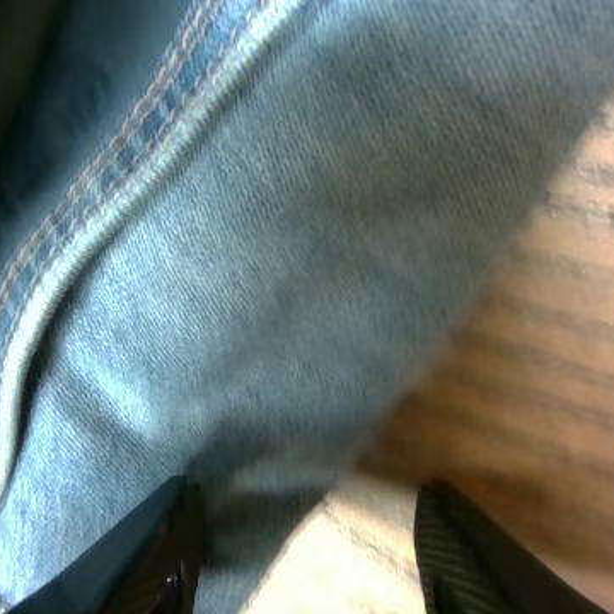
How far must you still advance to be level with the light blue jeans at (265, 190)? 0.024 m forward.
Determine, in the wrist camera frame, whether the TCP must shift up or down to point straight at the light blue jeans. It's up.
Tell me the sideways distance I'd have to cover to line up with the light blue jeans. Just about 0.007 m to the left.
